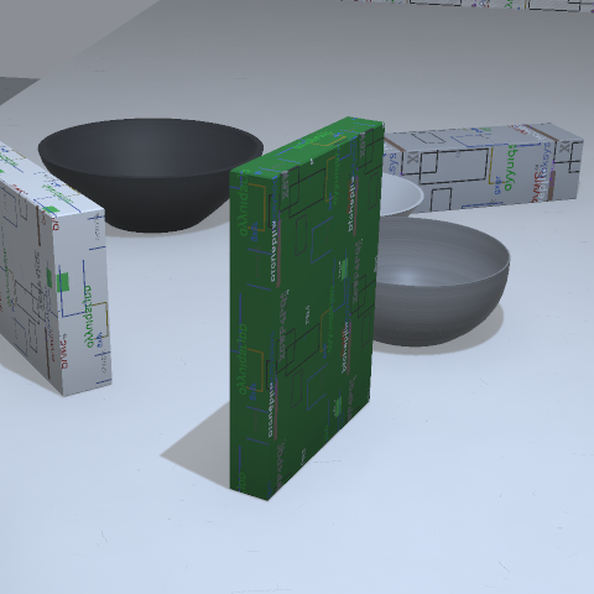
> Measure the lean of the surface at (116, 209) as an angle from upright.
~42°.
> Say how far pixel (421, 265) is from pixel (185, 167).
~10.6 inches.
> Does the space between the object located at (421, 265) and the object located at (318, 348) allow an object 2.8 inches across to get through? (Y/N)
N.
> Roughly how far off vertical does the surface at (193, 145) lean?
~34°.
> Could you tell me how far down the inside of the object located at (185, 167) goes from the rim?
~2.0 inches.
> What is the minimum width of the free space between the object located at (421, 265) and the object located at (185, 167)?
~4.8 inches.
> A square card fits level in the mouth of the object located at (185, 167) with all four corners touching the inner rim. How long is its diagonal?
~6.5 inches.
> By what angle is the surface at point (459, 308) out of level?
~81°.
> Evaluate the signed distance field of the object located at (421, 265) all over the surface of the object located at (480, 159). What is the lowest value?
~5.6 inches.
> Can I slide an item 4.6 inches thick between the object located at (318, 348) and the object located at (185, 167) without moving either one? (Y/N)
Y.
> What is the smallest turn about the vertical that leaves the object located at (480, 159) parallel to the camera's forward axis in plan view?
~70°.
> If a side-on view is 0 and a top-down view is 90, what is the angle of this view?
~23°.
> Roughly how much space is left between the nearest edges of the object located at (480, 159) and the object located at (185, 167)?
~2.7 inches.
